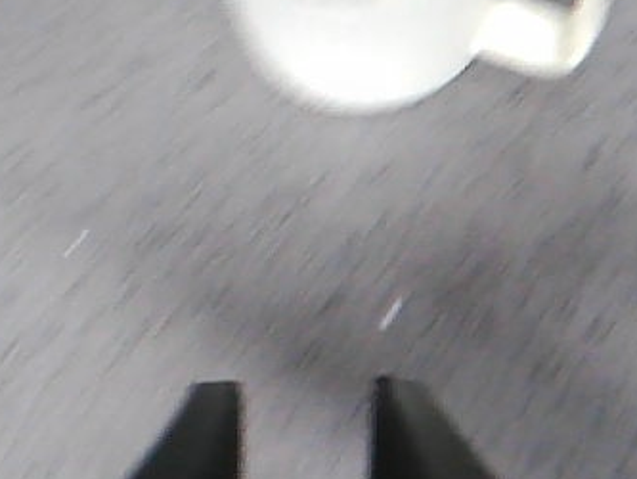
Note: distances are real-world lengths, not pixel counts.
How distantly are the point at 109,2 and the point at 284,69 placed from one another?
0.065 metres

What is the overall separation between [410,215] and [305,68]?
5.1cm

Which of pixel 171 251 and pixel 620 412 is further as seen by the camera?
pixel 171 251

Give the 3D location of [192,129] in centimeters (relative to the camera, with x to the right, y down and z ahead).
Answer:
(-3.7, -3.3, 27.8)

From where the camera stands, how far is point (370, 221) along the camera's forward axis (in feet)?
0.871

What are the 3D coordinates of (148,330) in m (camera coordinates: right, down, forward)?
(-0.047, 0.025, 0.260)

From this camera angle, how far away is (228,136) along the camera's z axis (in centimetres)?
27.6

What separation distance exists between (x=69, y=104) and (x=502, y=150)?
129 millimetres

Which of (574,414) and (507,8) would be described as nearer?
(574,414)

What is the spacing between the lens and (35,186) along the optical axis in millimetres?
276

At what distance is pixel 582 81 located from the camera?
10.81 inches

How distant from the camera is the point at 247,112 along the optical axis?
27.8cm

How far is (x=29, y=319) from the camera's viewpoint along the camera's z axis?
0.264 metres

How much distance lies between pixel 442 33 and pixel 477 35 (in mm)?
22

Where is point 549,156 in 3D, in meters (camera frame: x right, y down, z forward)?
(0.066, -0.024, 0.268)

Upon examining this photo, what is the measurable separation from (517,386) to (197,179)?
0.349 feet

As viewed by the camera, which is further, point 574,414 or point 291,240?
point 291,240

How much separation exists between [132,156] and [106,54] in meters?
0.035

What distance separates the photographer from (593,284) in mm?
255

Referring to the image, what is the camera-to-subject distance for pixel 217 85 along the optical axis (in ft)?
0.924

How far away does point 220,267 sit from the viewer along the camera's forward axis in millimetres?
264
